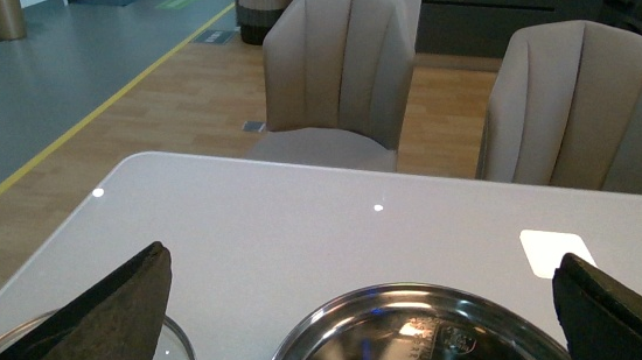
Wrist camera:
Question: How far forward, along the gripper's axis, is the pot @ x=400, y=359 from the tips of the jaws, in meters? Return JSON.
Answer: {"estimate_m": 0.174}

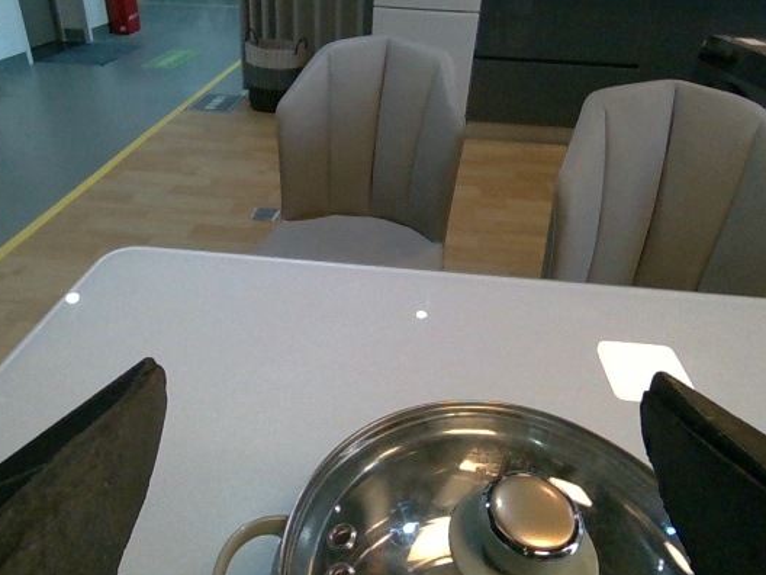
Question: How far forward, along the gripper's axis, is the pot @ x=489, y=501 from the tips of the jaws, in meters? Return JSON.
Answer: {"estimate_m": 0.097}

